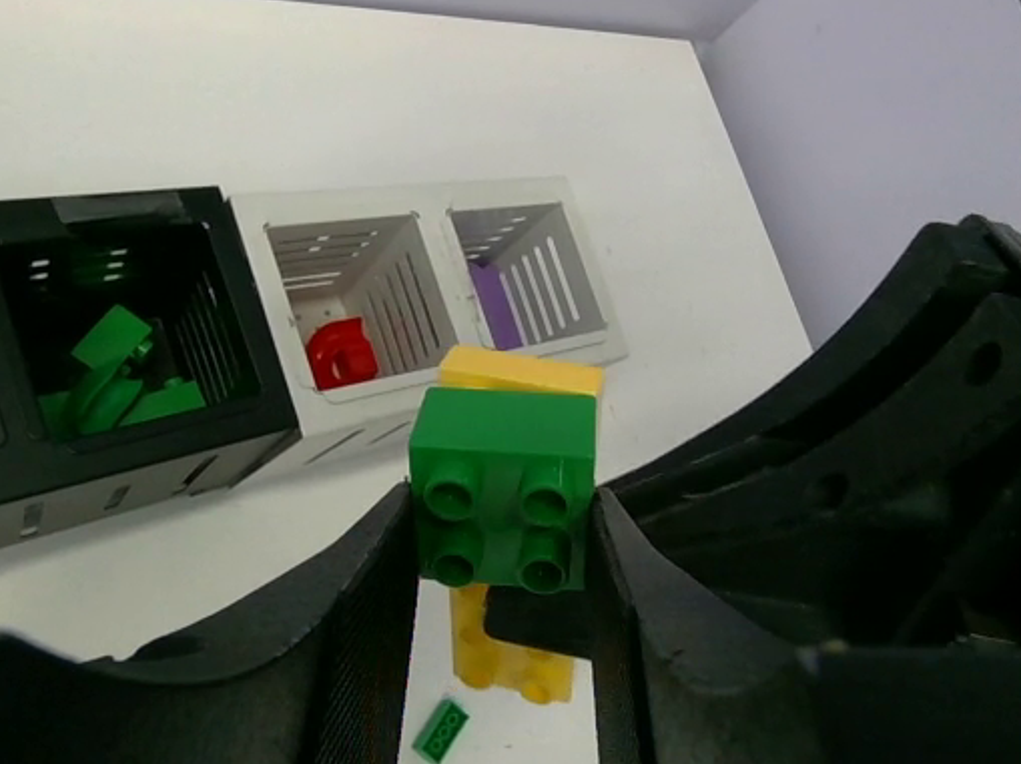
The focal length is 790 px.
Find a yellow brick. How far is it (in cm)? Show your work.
Location: (472, 367)
Edge pixels: (442, 364), (601, 382)
Apparent size = √((601 - 442)² + (382 - 364)²) = 160 px
Actual size ≈ 3.1 cm
Distance from the camera = focal length · actual size / apparent size = 790 · 3.1 / 160 = 15.3 cm
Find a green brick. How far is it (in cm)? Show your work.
Location: (500, 460)
Edge pixels: (495, 584), (505, 391)
Apparent size = √((505 - 495)² + (584 - 391)²) = 193 px
Actual size ≈ 3.5 cm
Distance from the camera = focal length · actual size / apparent size = 790 · 3.5 / 193 = 14.3 cm
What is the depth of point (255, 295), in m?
0.320
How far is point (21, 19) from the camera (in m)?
0.426
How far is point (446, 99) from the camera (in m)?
0.579
